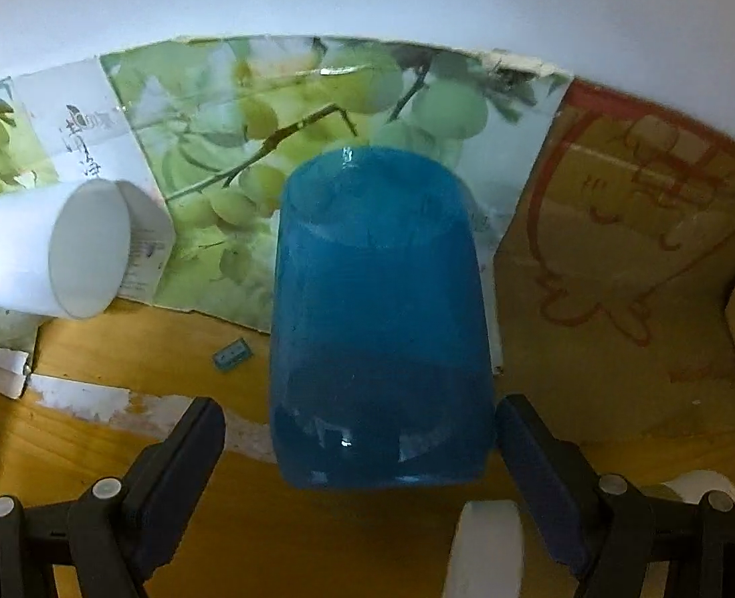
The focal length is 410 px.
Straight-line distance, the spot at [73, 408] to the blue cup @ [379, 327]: 13.7 centimetres.
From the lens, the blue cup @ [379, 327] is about 11.2 centimetres away.
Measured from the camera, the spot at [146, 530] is 6.5 centimetres away.
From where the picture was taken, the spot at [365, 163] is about 13.3 centimetres away.
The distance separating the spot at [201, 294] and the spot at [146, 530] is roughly 12.3 centimetres.
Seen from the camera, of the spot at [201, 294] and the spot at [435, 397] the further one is the spot at [201, 294].
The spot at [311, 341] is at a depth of 11.3 centimetres.
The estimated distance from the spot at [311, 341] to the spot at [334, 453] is 3.1 centimetres.
